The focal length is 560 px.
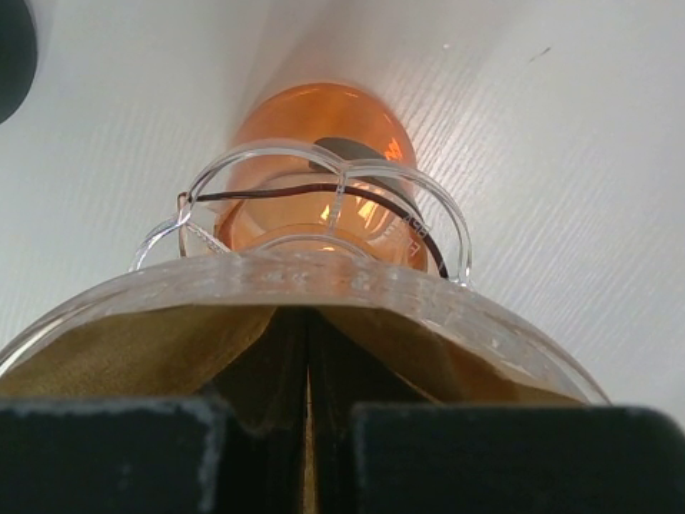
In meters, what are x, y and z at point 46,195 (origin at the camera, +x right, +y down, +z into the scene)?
(-0.150, -0.031, 0.273)

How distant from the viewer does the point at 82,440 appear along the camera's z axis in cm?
3.2

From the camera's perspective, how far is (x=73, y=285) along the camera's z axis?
296 millimetres

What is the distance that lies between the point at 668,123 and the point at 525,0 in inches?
3.58

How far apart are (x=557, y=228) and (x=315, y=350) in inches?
8.62

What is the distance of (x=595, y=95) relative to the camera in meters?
0.26

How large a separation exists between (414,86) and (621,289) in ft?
0.51

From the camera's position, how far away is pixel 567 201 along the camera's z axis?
0.28m

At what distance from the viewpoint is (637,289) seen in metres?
0.30

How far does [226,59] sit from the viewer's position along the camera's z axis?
0.815 ft

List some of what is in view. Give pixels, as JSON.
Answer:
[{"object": "clear glass dripper", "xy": [292, 267]}, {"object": "brown paper coffee filter", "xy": [120, 350]}]

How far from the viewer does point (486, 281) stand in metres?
0.30

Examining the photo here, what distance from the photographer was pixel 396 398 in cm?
7.9

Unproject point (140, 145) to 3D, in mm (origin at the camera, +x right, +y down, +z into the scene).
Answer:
(-98, -54, 264)

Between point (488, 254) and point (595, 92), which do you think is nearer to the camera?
point (595, 92)

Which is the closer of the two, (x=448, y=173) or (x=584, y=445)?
(x=584, y=445)

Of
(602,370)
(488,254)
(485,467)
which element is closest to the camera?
(485,467)

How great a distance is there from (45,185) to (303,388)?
0.785 ft
